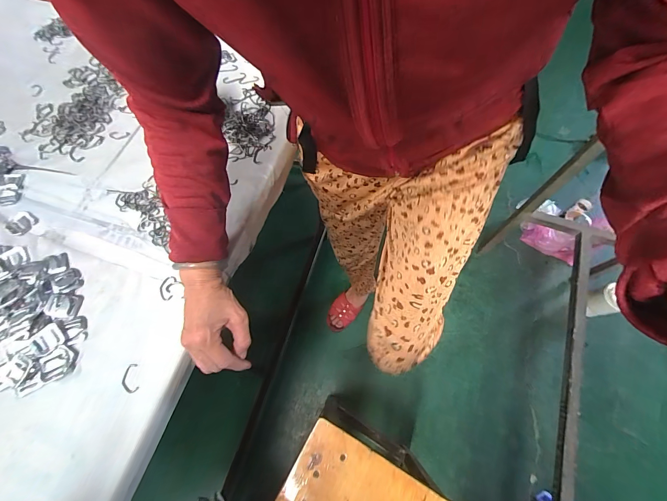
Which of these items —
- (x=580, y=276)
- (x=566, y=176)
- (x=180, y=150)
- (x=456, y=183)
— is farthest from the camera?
(x=580, y=276)

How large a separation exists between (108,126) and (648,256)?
0.703m

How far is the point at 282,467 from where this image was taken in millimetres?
938

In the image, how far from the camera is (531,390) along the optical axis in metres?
1.067

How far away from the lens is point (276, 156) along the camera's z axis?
1.666ft

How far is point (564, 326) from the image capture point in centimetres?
115.3

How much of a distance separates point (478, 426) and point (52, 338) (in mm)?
1163

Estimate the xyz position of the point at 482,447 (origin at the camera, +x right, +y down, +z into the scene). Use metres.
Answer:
(0.482, 0.636, 0.988)

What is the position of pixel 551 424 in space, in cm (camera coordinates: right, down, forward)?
(72.5, 57.9, 101.5)

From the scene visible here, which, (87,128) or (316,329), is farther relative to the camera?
(316,329)

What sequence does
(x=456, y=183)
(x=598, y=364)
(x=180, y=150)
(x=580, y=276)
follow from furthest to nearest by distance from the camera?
1. (x=598, y=364)
2. (x=580, y=276)
3. (x=456, y=183)
4. (x=180, y=150)

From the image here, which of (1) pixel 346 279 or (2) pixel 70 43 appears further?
(1) pixel 346 279

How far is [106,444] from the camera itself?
34.0cm

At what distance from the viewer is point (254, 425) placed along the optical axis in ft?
3.033

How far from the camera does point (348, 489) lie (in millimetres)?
455

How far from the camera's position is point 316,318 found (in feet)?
3.836

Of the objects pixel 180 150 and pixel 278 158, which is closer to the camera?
pixel 180 150

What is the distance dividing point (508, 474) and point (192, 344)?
43.66 inches

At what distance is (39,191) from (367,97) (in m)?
0.557

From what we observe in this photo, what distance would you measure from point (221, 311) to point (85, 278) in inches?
8.71

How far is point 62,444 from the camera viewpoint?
33.9 centimetres

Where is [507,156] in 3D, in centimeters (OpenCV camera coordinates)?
(23.2, -12.6, 40.9)

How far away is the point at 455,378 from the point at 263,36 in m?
1.222
